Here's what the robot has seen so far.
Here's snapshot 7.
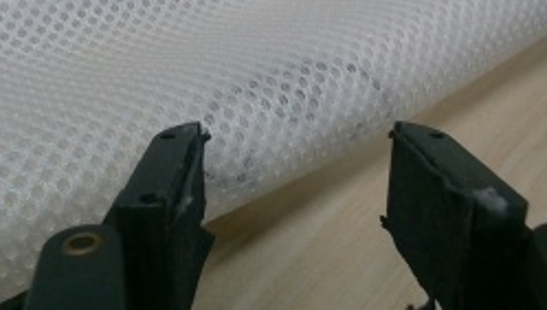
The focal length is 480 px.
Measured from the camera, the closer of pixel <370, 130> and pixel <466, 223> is pixel <466, 223>.
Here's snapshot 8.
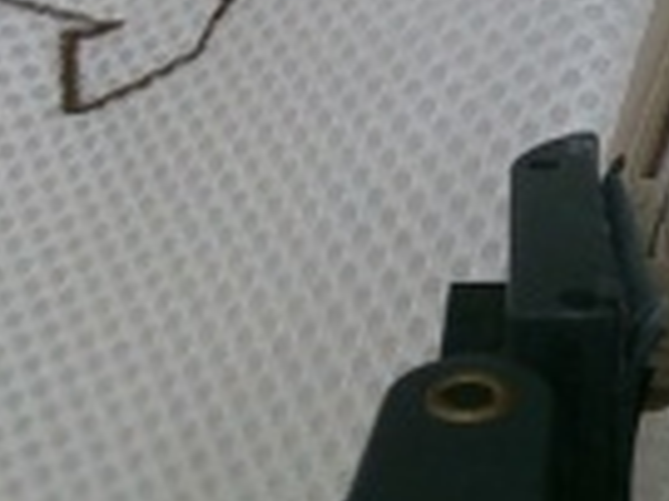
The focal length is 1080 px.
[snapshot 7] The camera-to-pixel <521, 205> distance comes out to 0.070 metres.
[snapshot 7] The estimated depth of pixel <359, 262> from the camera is 0.144 metres.
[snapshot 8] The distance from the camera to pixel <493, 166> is 0.163 metres.
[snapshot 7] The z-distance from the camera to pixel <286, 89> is 0.140 metres.
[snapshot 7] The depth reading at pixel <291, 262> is 0.142 metres.
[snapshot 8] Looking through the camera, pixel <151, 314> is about 0.161 metres away.
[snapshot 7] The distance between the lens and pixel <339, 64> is 0.149 metres.
